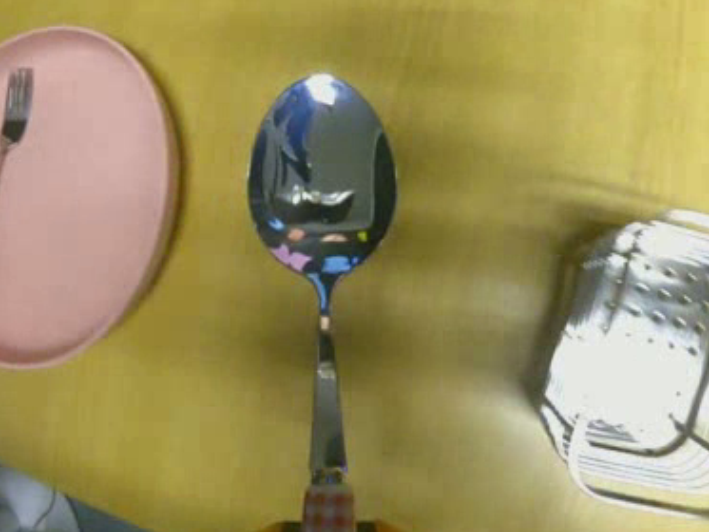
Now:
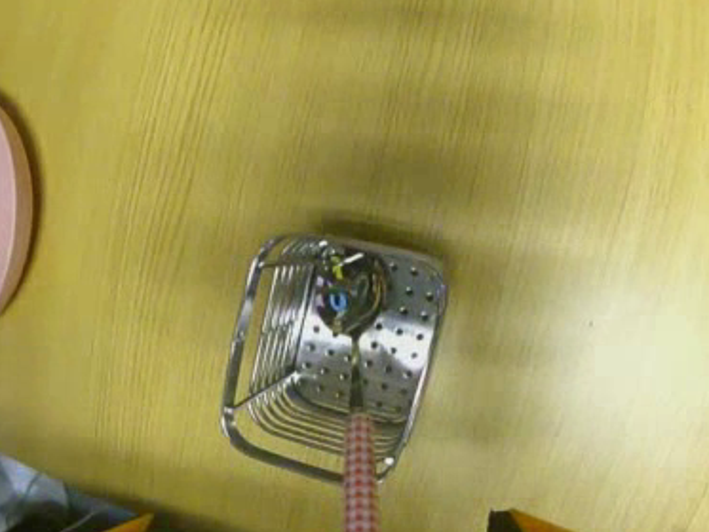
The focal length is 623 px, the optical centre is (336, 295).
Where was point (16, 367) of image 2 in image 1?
[128, 394]
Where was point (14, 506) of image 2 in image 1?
out of view
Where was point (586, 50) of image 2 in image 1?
out of view
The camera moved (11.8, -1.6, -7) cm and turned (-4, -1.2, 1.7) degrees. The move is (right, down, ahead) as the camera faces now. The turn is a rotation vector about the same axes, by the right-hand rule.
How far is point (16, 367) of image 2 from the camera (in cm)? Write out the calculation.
In image 1: (128, 394)
Lens distortion: too large to triangulate
Depth by eye ≈ 37.5 cm
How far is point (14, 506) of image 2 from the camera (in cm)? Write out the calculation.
In image 1: out of view, so can't triangulate
Depth by eye ≈ 136.3 cm
